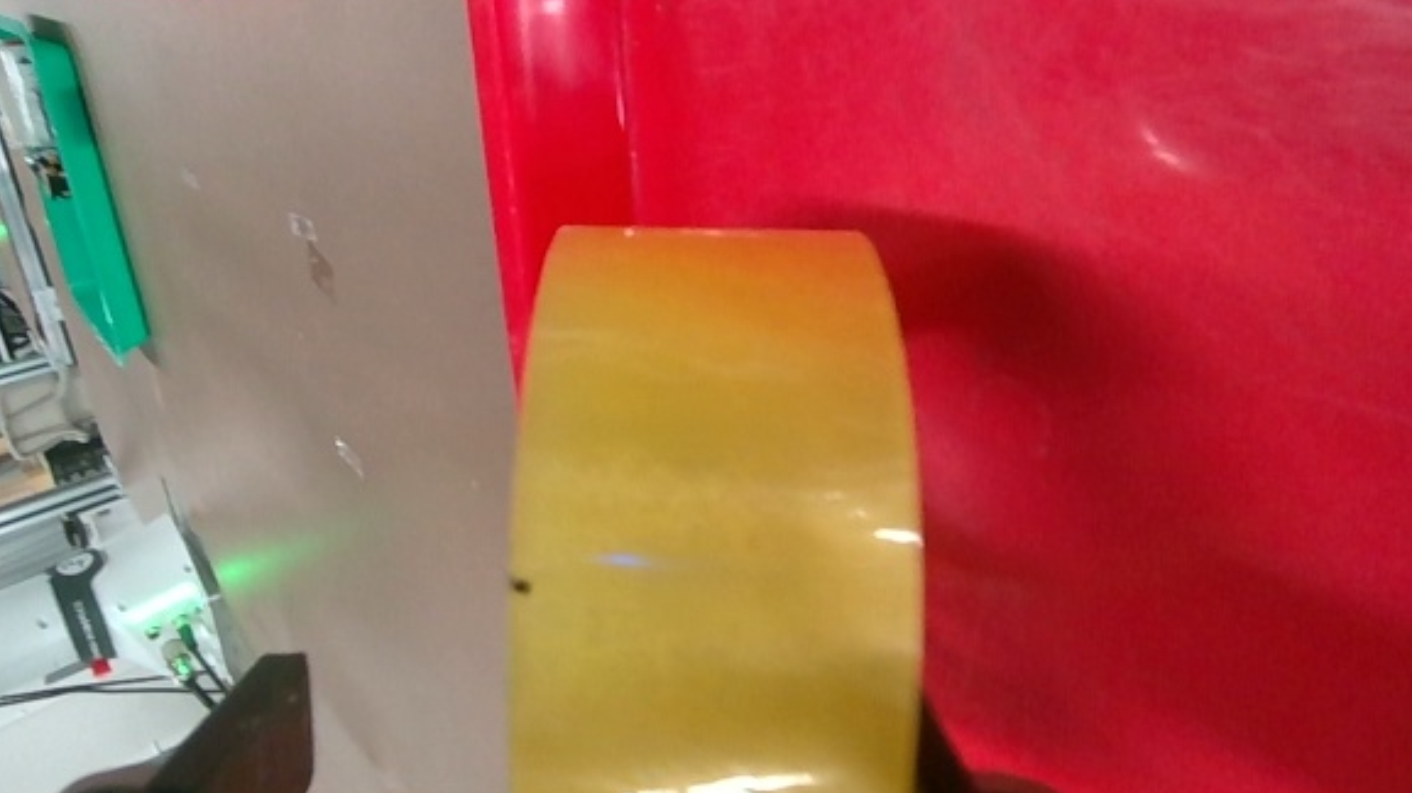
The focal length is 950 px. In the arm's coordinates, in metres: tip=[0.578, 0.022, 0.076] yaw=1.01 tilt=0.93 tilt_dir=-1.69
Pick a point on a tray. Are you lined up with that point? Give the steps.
Tray: pixel (1068, 23)
Going straight down, the gripper lands at: (878, 506)
Gap right in the picture ~ 0.025 m
Gap up in the picture ~ 0.105 m
Picture right, in the arm's axes = (cos(yaw), sin(yaw)) = (cos(1.01), sin(1.01)) = (0.532, 0.847)
Picture up, in the arm's axes = (-sin(yaw), cos(yaw)) = (-0.847, 0.532)
Move = gap right * picture right + gap up * picture up = 0.025 * (0.532, 0.847) + 0.105 * (-0.847, 0.532) = (-0.076, 0.077) m
New position = tip + move = (0.578, 0.022) + (-0.076, 0.077) = (0.502, 0.099) m
Distance to move = sqrt((-0.076)**2 + 0.077**2) = 0.108 m
Lined up (within 0.02 m)? 0.108 >= 0.02, so no
